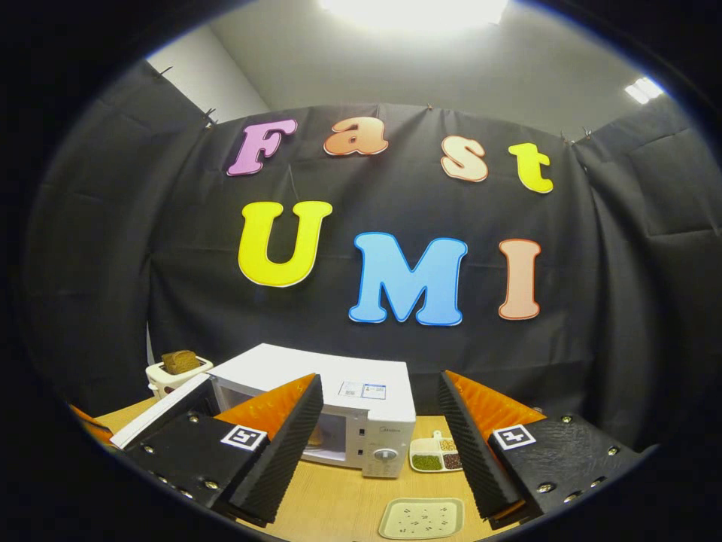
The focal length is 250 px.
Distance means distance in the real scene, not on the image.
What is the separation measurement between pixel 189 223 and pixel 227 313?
42.0 cm

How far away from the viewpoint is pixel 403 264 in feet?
2.251

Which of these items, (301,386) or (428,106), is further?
(428,106)

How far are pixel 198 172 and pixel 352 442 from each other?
45.31 inches

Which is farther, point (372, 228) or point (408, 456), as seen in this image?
point (372, 228)

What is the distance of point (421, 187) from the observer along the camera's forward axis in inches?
27.98

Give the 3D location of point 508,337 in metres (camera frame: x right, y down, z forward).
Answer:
(0.460, 0.238, 0.627)

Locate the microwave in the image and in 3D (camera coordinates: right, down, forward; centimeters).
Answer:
[342,399], at (-3.7, 25.1, 36.3)

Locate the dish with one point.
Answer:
[434, 456]

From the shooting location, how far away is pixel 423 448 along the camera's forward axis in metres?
0.423

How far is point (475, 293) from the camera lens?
0.660 metres

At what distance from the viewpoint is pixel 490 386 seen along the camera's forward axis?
602 mm

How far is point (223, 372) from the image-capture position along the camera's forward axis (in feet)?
1.284

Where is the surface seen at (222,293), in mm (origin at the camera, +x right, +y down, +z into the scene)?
(-454, 82, 694)

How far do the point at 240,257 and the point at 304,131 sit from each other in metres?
0.586

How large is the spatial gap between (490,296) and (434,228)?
0.295 metres

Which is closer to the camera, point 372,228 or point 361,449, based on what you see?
point 361,449

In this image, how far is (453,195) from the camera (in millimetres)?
701

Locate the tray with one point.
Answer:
[422, 518]

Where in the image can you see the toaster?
[178, 370]

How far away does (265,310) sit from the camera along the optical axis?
0.687 metres
